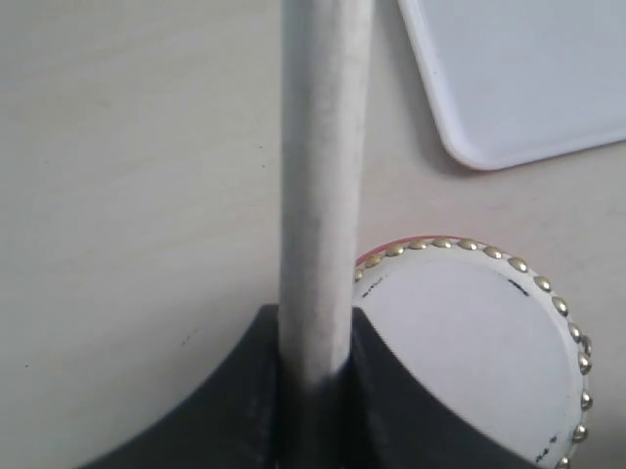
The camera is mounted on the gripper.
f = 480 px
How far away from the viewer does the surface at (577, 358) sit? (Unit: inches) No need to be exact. 7 inches
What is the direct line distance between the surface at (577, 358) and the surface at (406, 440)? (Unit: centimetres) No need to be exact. 14 centimetres
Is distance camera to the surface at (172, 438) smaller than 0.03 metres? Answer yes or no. No
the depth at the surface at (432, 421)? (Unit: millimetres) 71 millimetres
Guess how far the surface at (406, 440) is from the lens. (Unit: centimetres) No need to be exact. 7 centimetres
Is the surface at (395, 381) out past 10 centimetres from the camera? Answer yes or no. No
